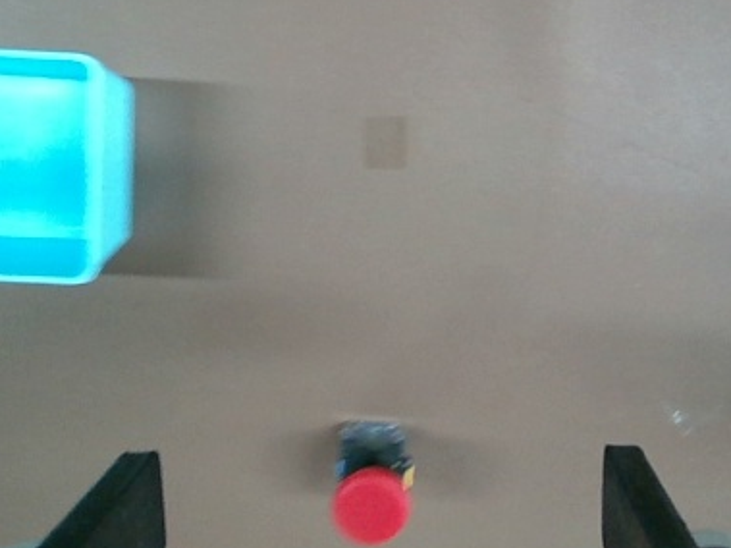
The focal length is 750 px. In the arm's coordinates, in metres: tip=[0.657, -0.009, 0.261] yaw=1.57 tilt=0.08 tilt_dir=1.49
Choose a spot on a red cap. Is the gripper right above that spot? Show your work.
Red cap: pixel (371, 498)
Going straight down, the gripper lands at: (381, 248)
Error right in the image ≈ -0.009 m
Error up in the image ≈ -0.113 m
Image right, in the arm's axes = (cos(yaw), sin(yaw)) = (cos(1.57), sin(1.57)) = (0.001, 1.000)
Image up, in the arm's axes = (-sin(yaw), cos(yaw)) = (-1.000, 0.001)
Move = error right · image right + error up · image up = -0.009 · (0.001, 1.000) + (-0.113) · (-1.000, 0.001) = (0.113, -0.009) m
Target = tip + move = (0.657, -0.009) + (0.113, -0.009) = (0.770, -0.018) m
Distance to move = √(0.113² + (-0.009)²) = 0.113 m
Lined up (within 0.02 m)? 0.113 ≥ 0.02, so no
